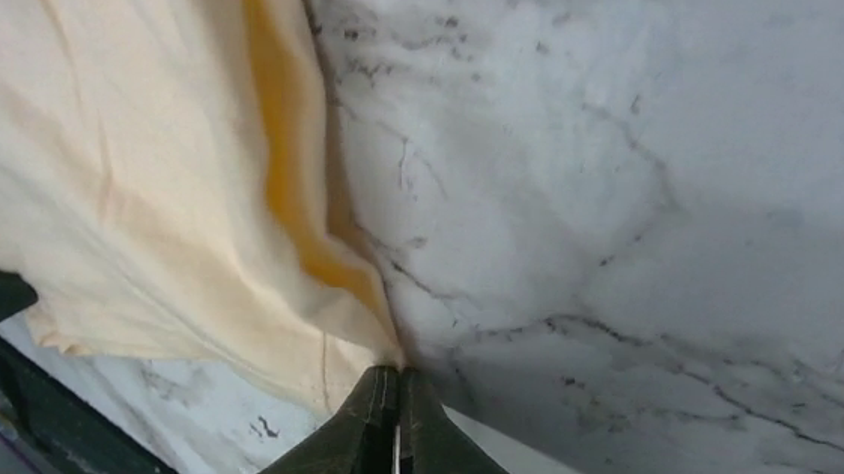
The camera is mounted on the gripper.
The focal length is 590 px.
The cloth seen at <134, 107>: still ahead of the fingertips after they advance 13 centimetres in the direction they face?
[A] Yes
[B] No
B
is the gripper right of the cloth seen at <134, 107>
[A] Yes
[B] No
A
